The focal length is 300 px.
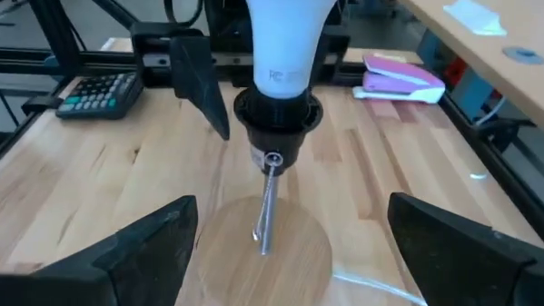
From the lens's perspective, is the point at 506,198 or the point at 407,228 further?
the point at 506,198

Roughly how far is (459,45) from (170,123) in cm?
59.3

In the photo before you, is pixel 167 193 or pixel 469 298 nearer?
pixel 469 298

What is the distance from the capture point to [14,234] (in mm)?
317

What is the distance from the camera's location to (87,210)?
34.7 centimetres

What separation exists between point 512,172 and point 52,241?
60.4 centimetres

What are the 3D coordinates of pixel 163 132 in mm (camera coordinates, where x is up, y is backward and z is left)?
(33, -455, 169)

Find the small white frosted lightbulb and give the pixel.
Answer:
(286, 34)

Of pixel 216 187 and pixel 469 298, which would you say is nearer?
pixel 469 298

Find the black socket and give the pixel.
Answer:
(278,122)

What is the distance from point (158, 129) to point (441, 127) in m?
0.47

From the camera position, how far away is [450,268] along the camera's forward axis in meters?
0.08

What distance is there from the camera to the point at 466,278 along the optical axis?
71mm

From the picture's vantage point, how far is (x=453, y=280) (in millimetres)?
75

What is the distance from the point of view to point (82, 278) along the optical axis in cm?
4.9

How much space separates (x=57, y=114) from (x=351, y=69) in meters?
0.53

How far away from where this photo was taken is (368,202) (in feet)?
1.28

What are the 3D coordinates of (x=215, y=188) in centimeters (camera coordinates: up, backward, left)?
(-4.7, -38.4, 7.4)

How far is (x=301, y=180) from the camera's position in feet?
1.34

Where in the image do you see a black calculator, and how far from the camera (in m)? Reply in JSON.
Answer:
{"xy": [99, 91], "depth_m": 0.478}

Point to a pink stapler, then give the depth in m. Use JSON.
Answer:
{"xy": [404, 79], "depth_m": 0.523}
